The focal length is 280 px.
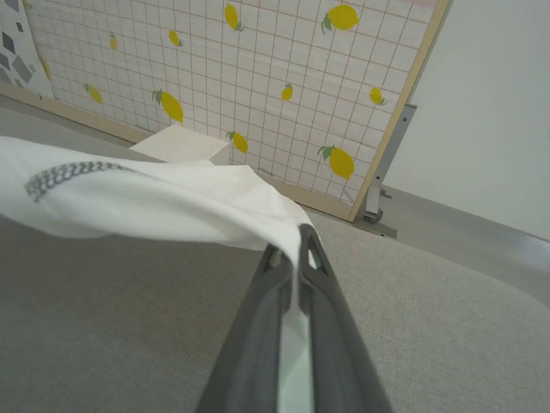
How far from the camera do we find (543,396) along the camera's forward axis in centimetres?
25.1

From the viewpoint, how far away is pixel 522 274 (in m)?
0.90

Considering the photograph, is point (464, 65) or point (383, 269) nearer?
point (383, 269)

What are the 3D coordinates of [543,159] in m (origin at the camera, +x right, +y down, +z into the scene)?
(0.800, -0.141, 0.789)

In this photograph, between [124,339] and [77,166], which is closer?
[77,166]

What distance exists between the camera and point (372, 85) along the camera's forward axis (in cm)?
69.6

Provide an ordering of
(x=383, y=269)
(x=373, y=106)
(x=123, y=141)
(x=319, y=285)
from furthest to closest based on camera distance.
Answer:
(x=123, y=141) > (x=373, y=106) > (x=383, y=269) > (x=319, y=285)

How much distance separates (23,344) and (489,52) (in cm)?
103.5

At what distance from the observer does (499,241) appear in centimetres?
101.0

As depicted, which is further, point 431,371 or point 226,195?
point 431,371

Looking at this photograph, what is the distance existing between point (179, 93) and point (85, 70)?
40.5cm

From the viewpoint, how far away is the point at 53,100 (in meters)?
1.17

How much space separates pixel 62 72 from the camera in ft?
3.48

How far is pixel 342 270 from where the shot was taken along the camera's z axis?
0.32 meters

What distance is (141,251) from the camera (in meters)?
0.30

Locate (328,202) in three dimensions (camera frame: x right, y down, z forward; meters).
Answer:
(0.182, -0.013, 0.946)

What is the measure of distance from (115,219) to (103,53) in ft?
3.67

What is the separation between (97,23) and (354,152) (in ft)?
2.95

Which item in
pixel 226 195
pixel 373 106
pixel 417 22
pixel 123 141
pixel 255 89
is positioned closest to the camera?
pixel 226 195

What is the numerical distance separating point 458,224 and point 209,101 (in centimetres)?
98.3

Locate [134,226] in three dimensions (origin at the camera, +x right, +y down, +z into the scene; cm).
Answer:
(-4.6, 0.7, 9.4)

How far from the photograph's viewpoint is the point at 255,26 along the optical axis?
2.355ft

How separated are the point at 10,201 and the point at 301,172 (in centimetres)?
85.5
